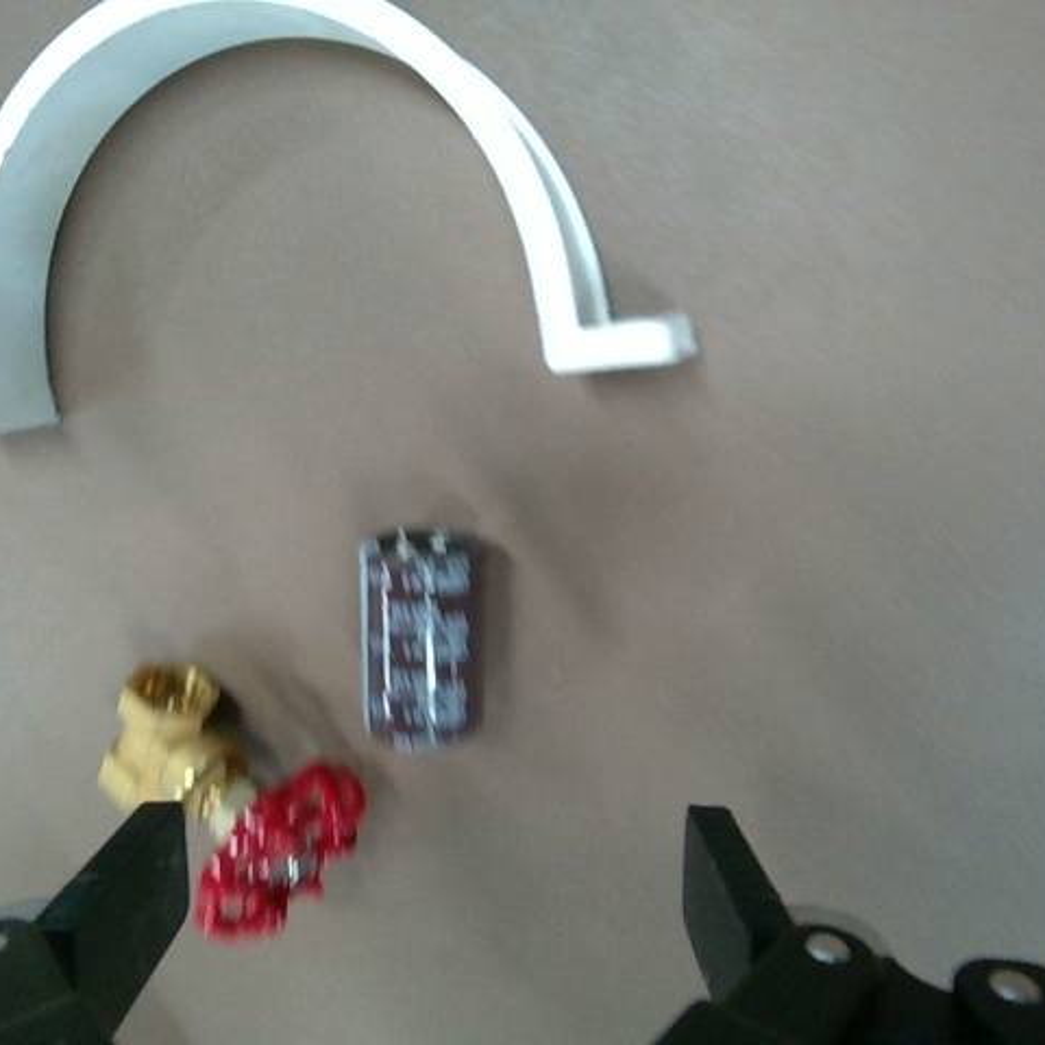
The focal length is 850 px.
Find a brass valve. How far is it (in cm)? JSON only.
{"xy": [175, 747], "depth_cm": 22.7}
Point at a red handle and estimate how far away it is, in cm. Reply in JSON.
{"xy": [281, 850], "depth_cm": 20.2}
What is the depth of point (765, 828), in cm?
20.7
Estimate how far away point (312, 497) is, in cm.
22.0
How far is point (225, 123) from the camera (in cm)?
20.2
